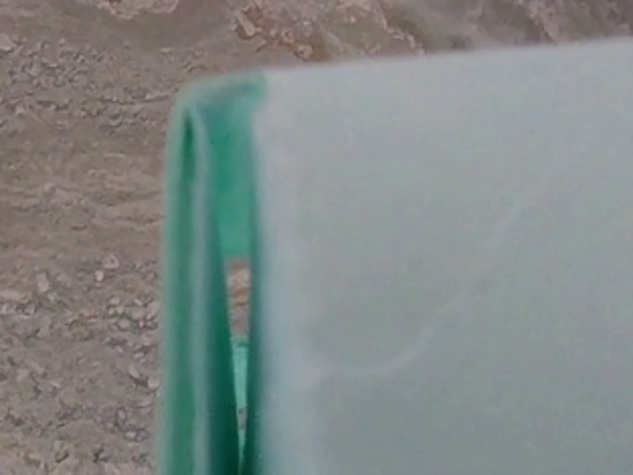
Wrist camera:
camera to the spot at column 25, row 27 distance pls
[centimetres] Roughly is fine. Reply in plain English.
The distance between the lens and the spot at column 25, row 27 is 16 cm.
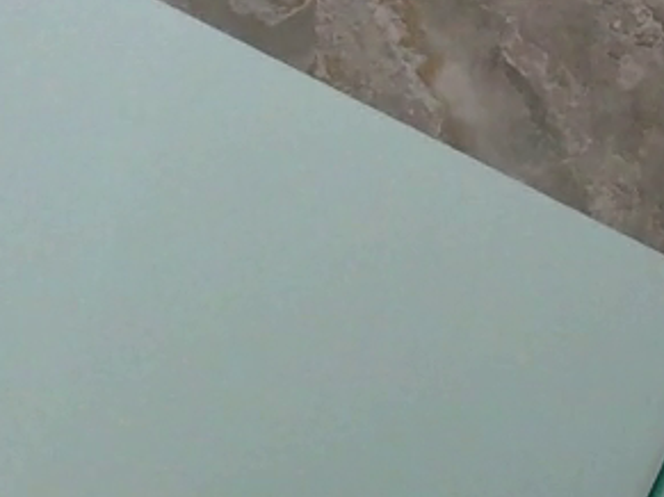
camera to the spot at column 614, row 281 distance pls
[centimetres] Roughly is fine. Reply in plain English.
The distance between the lens and the spot at column 614, row 281 is 13 cm.
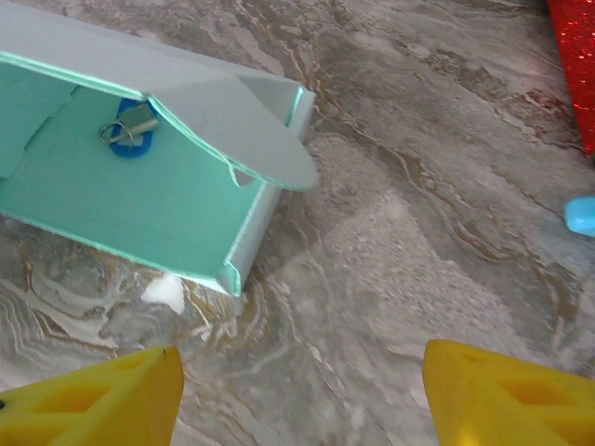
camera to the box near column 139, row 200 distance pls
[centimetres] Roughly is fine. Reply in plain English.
The distance between the lens and the box near column 139, row 200 is 20 cm.
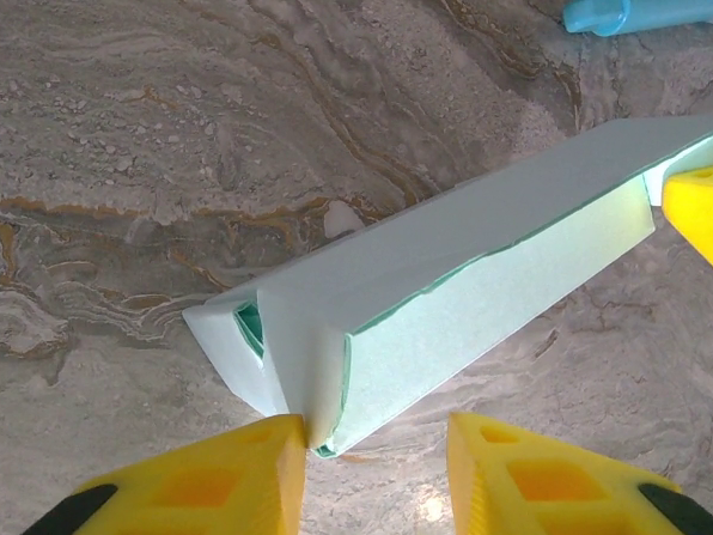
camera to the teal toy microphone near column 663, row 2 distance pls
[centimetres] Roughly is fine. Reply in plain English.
The distance between the lens and the teal toy microphone near column 663, row 2 is 32 cm.
